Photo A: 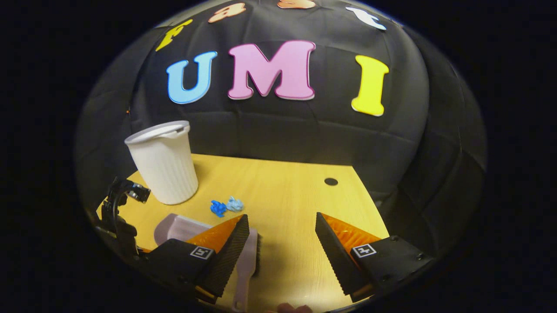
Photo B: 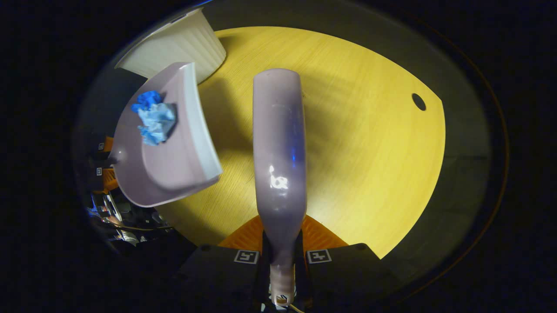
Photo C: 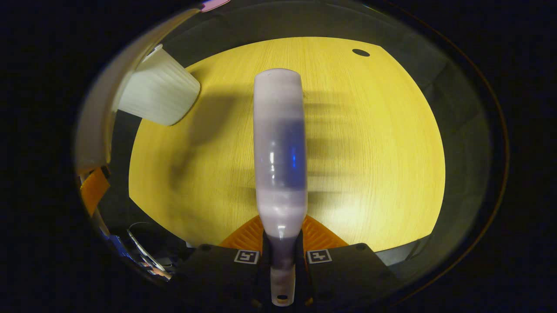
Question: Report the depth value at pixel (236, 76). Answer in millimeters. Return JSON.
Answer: {"answer_mm": 269}

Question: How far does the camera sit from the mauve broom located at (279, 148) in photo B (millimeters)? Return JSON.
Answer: {"answer_mm": 88}

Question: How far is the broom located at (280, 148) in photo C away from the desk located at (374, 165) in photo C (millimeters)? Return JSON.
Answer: {"answer_mm": 179}

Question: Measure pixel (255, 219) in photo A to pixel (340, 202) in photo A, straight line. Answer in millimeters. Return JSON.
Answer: {"answer_mm": 232}

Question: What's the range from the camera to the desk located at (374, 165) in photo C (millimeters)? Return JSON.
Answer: {"answer_mm": 186}

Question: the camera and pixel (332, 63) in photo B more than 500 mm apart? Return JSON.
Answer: {"answer": false}

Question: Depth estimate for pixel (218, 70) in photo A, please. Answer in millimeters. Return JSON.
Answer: {"answer_mm": 413}

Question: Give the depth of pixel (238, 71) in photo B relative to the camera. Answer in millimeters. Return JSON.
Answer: {"answer_mm": 226}

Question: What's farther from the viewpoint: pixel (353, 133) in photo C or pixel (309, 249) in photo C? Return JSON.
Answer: {"answer": "pixel (353, 133) in photo C"}

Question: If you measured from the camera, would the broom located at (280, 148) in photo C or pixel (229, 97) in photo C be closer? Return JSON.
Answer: {"answer": "broom located at (280, 148) in photo C"}

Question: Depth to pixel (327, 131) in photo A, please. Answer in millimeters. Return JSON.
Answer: {"answer_mm": 490}

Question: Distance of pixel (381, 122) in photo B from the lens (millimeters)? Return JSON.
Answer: {"answer_mm": 233}

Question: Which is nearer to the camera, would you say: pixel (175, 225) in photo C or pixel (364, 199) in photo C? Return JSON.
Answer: {"answer": "pixel (364, 199) in photo C"}

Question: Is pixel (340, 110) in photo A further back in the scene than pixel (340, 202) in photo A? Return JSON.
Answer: {"answer": true}

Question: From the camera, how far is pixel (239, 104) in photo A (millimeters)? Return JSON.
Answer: {"answer_mm": 480}

